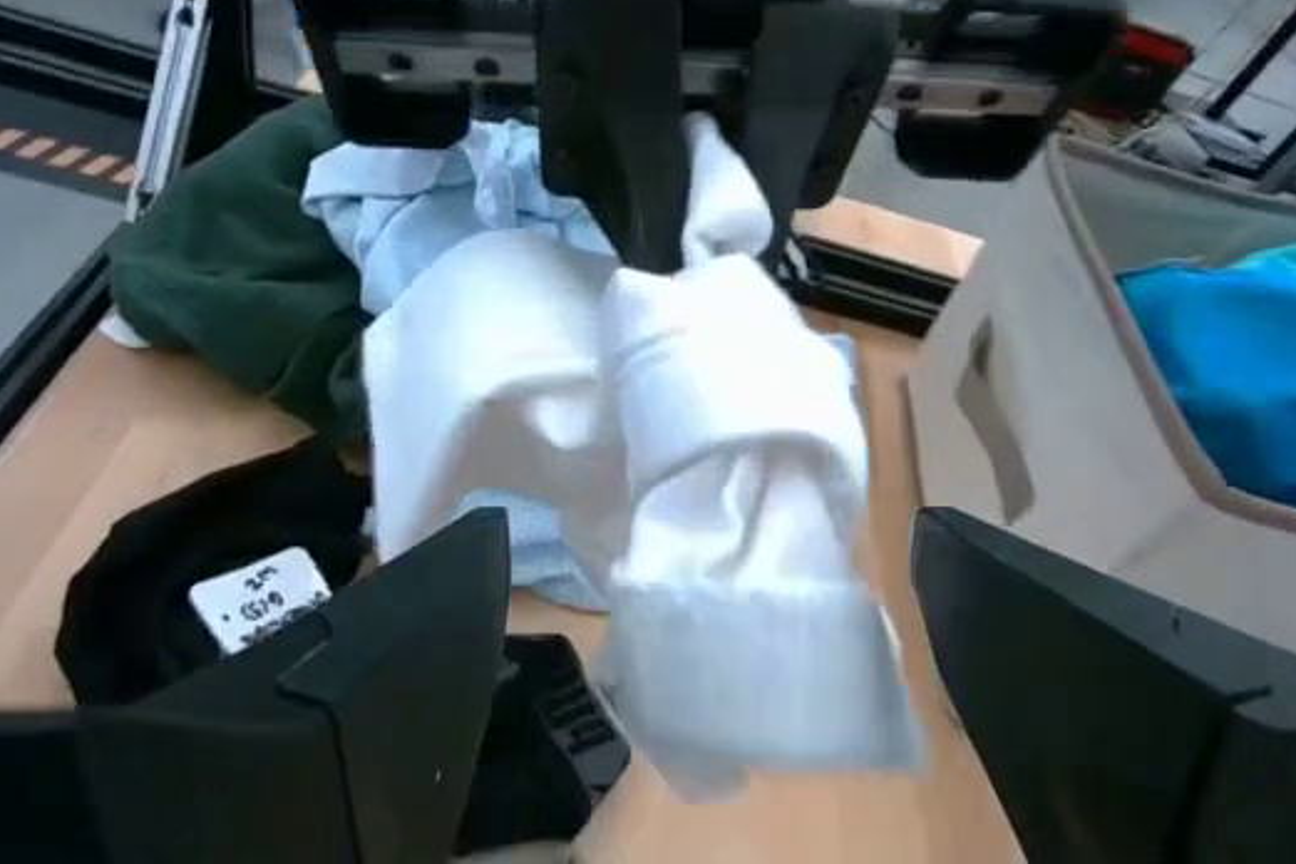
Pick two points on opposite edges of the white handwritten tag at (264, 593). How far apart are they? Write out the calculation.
Physical size ≈ 4.6 cm
Edges: (205, 624), (316, 568)
Apparent size = √((316 − 205)² + (624 − 568)²) = 124 px
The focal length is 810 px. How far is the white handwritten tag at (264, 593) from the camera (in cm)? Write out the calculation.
Depth = focal length × physical size ÷ apparent size = 810 × 4.6 ÷ 124 = 30.0 cm
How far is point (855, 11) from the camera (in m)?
0.171
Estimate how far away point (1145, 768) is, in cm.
6.5
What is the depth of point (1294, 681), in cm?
6.1
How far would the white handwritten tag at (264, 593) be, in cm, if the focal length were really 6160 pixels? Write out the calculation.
Depth = focal length × physical size ÷ apparent size = 6160 × 4.6 ÷ 124 = 228.5 cm
